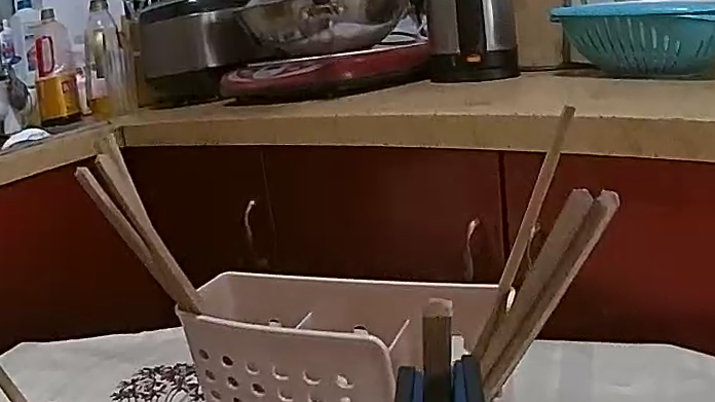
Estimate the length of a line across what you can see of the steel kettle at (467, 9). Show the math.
Physical size ≈ 13.3 cm
Edges: (428, 12), (512, 6)
Size in the image = √((512 - 428)² + (12 - 6)²) = 84 px
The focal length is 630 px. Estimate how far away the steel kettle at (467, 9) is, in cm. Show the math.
Distance from the camera = focal length · physical size / size in the image = 630 · 13.3 / 84 = 99.8 cm
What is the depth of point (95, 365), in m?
0.576
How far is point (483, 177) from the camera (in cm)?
67.6
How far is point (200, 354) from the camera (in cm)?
34.0
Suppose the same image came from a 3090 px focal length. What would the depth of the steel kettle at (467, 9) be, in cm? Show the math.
Distance from the camera = focal length · physical size / size in the image = 3090 · 13.3 / 84 = 489.2 cm
